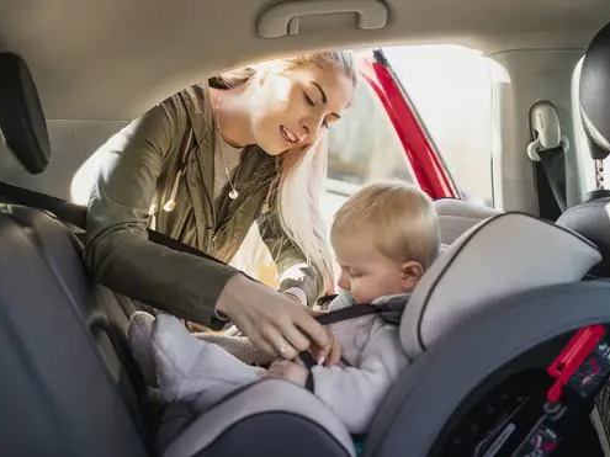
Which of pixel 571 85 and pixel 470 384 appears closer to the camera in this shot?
pixel 470 384

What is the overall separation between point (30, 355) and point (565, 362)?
2.35 ft

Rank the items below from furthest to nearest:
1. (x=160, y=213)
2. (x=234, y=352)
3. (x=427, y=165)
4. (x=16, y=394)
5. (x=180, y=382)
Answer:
(x=427, y=165) > (x=160, y=213) > (x=234, y=352) > (x=180, y=382) > (x=16, y=394)

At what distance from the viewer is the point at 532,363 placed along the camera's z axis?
107cm

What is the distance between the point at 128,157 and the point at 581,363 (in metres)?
0.82

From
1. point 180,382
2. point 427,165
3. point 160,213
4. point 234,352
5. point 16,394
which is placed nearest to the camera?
point 16,394

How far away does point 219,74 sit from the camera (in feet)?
5.31

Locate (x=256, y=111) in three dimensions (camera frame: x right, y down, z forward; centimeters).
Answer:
(-10, -25, 166)

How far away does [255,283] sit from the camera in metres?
1.13

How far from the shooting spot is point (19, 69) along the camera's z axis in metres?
1.08

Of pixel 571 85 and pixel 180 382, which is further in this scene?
pixel 571 85

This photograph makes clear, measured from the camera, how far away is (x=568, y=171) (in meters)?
1.80

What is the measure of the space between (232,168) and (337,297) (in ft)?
1.49

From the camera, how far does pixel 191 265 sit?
1.15 m

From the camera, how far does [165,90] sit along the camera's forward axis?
1.57 meters

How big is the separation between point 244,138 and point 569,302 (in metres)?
0.86

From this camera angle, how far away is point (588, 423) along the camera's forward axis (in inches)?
57.2

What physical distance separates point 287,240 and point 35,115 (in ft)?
2.86

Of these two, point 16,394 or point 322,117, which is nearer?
point 16,394

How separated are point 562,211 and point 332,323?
0.77 metres

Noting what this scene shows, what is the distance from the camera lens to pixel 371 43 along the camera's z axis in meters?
1.63

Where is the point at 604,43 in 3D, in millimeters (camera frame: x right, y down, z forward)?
(533, -329, 1400)

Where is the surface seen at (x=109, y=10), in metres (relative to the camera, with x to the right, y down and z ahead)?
(-0.34, -0.38, 1.35)
